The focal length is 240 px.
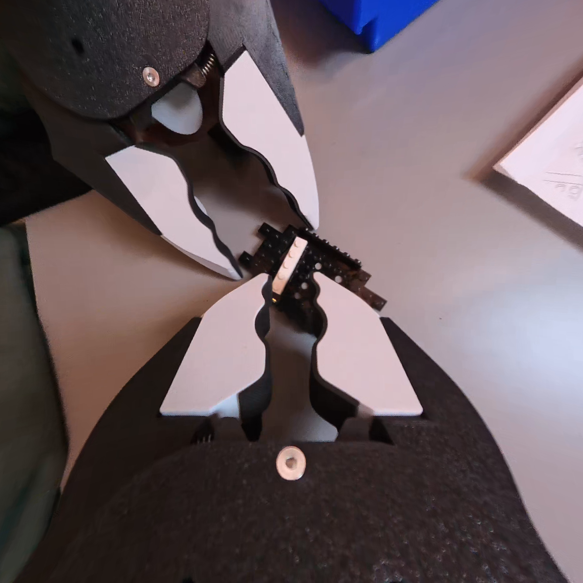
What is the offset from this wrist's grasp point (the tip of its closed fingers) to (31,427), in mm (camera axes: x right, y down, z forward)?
(-183, 104, 28)

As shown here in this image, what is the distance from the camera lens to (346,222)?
16.5 cm

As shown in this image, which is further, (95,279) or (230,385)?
(95,279)

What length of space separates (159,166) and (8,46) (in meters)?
0.05

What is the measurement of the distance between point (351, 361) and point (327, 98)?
0.19 meters

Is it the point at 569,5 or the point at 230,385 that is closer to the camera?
the point at 230,385

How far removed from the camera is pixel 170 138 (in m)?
0.15

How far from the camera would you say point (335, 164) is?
172 mm

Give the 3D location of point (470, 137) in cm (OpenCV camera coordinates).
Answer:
(11.4, -9.8, 15.6)

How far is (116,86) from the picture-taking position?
95 mm

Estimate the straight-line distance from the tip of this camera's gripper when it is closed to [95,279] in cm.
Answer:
17.2

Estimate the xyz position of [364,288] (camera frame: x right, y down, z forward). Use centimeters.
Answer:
(4.6, -0.2, 15.2)

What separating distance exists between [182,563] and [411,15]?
0.930ft

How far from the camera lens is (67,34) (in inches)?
3.34

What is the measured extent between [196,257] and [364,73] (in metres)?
0.18

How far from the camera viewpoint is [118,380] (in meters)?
0.18

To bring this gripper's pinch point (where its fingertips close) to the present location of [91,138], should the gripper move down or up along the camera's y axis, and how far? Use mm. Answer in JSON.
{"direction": "up", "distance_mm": 57}

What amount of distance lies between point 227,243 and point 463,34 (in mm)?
214

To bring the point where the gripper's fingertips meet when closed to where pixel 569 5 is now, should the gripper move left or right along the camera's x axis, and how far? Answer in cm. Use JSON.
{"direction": "right", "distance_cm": 17.4}

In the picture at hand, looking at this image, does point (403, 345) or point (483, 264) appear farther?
point (483, 264)

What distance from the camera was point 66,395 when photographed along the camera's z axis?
0.19 meters

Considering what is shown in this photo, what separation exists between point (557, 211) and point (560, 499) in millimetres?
152

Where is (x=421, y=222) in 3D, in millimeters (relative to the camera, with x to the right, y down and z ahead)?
(82, -44, 155)

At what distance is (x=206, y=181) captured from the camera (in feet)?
0.63

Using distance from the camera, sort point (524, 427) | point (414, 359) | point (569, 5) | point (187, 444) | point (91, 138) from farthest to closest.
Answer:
point (569, 5), point (524, 427), point (91, 138), point (414, 359), point (187, 444)

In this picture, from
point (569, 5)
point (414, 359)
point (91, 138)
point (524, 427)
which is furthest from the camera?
point (569, 5)

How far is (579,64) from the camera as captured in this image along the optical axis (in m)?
0.15
